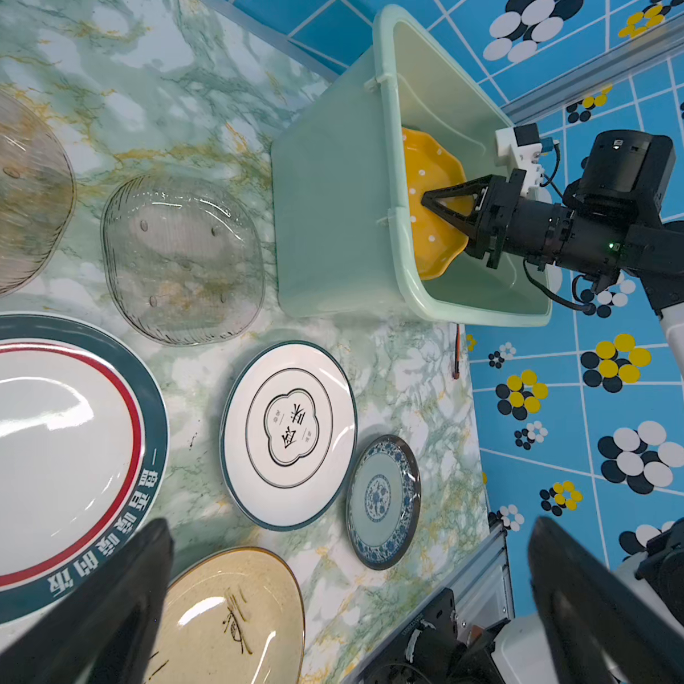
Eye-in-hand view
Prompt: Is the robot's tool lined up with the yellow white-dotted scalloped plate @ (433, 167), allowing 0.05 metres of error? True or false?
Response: false

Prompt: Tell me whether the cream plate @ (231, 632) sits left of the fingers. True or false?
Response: true

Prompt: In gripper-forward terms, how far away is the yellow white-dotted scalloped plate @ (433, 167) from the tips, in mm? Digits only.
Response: 423

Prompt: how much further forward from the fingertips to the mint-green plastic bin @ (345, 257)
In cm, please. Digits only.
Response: 25.8

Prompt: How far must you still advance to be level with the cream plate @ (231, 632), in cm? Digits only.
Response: 12.7

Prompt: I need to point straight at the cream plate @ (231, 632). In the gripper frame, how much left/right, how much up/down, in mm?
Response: left by 101, down by 303

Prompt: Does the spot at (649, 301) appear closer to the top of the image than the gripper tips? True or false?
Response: true

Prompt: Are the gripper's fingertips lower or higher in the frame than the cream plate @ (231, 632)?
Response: higher

